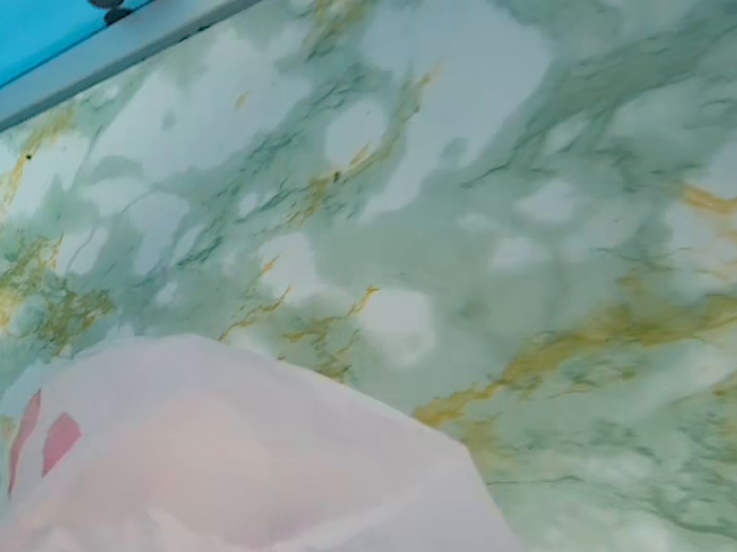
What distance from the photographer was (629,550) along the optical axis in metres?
0.248

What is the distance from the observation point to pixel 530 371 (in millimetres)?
266

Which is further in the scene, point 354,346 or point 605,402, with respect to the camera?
point 354,346

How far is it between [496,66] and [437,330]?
0.293 feet

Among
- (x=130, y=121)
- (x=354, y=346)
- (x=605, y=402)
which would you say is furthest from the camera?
(x=130, y=121)

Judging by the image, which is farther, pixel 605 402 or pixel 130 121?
pixel 130 121

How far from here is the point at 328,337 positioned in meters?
0.296

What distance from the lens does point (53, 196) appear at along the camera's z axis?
36.9 cm

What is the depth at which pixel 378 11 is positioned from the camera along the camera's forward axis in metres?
0.303

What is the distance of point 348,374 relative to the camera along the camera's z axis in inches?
11.41

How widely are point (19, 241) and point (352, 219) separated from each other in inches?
8.05

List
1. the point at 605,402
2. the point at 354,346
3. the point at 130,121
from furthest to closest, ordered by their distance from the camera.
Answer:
1. the point at 130,121
2. the point at 354,346
3. the point at 605,402

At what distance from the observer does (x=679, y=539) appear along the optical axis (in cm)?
24.4

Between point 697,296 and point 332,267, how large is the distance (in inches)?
4.75

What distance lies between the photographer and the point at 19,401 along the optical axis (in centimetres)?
36.4

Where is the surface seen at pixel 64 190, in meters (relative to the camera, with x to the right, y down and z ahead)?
(-0.163, -0.044, 0.366)

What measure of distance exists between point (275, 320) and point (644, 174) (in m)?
0.138

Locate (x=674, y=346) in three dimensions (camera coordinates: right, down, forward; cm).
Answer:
(8.8, 2.2, 25.1)

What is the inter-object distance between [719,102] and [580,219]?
0.156ft

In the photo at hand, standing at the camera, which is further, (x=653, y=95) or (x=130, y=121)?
(x=130, y=121)

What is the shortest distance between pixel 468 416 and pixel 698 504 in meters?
0.070

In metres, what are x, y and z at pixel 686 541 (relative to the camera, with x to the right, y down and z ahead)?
(0.091, 0.077, 0.243)

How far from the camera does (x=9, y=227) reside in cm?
38.2
